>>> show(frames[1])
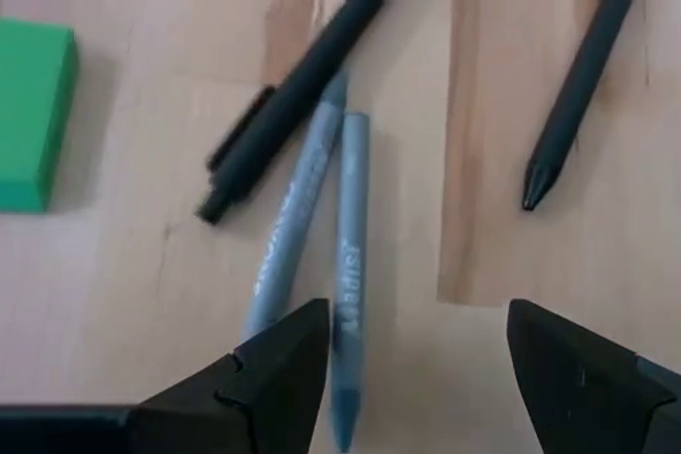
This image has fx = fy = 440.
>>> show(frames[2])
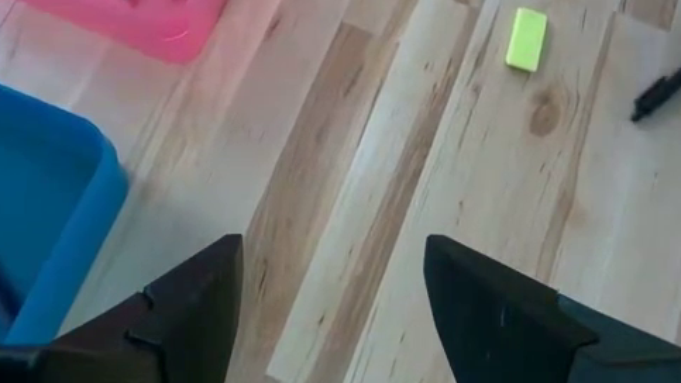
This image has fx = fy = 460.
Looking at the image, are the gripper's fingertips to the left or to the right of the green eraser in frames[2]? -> left
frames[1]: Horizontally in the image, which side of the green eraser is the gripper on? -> right
